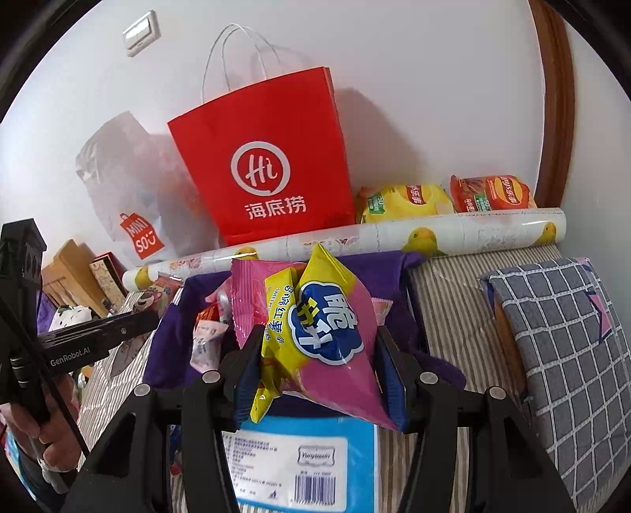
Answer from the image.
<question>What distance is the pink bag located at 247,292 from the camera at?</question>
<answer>About 142 mm.</answer>
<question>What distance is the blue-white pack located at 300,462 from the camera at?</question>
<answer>About 138 mm.</answer>
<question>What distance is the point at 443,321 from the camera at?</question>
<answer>About 263 mm.</answer>
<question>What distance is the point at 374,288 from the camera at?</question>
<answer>About 297 mm.</answer>
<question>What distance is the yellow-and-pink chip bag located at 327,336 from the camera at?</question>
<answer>About 94 mm.</answer>
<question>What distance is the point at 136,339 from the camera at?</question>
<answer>About 159 mm.</answer>
